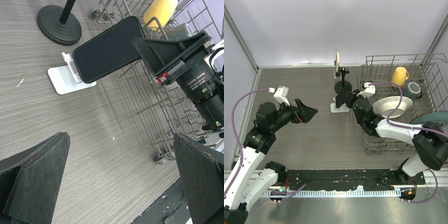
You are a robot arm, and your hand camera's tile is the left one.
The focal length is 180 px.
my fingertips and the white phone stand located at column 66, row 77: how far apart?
roughly 32.6 cm
